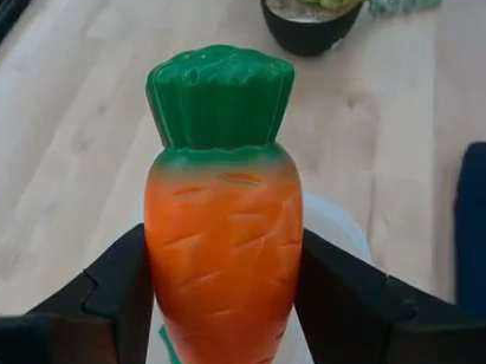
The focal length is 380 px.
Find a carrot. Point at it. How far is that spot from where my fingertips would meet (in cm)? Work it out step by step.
Where the fingertips would meet: pixel (230, 248), depth ≈ 11.0 cm
Carrot: pixel (224, 189), depth ≈ 8.0 cm
Ahead = object depth - fingertip depth = 8.0 - 11.0 = -3.0 cm
Right of the fingertips ≈ -0.4 cm
Down from the fingertips ≈ -1.7 cm
Distance = sqrt(ahead^2 + right^2 + down^2) = sqrt((-3.0)^2 + (-0.4)^2 + (-1.7)^2) = 3.5 cm
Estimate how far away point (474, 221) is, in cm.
28.8
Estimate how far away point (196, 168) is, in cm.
8.3
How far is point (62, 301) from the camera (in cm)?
6.5
